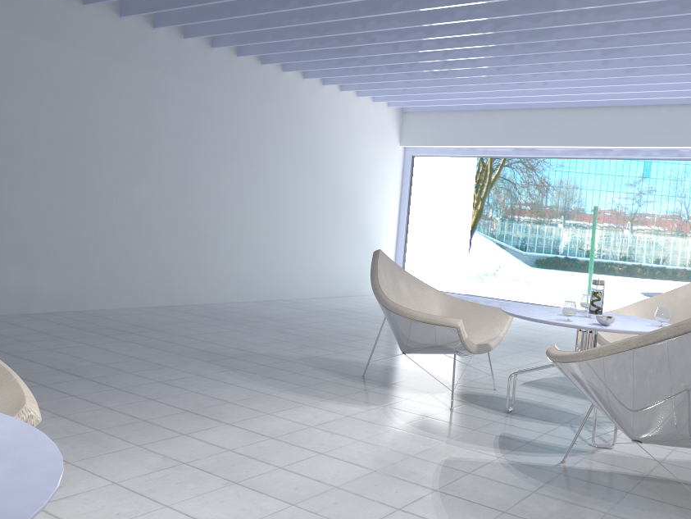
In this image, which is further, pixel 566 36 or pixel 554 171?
pixel 554 171

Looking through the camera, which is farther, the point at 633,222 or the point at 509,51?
the point at 633,222

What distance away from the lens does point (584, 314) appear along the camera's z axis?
3.69 m

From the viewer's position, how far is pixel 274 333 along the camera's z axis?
18.5 feet

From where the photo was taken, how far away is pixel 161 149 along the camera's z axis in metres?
6.51

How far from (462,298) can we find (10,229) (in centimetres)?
568

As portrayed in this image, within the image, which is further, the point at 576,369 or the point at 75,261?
the point at 75,261

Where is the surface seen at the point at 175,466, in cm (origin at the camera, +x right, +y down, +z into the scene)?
(-59, 72, 253)

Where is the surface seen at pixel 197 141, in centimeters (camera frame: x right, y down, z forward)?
(-140, -112, 684)

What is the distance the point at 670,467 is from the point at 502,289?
7852 mm

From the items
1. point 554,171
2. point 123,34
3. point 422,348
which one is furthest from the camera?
point 554,171

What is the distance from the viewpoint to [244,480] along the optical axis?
8.06ft

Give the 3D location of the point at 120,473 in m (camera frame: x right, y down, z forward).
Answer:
(-0.75, 0.71, 2.42)

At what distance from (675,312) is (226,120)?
4.49m

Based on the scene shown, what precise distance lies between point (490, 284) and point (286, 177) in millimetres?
4284

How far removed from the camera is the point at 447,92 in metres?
8.15

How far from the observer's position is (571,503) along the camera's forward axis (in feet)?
8.22

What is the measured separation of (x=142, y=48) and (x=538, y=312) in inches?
170

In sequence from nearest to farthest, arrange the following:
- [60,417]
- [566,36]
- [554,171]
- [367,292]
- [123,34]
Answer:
1. [60,417]
2. [566,36]
3. [123,34]
4. [367,292]
5. [554,171]

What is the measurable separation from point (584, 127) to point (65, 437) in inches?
280

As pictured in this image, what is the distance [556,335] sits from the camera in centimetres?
695

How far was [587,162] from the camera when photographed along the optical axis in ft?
33.1

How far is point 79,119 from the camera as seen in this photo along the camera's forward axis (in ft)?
19.0
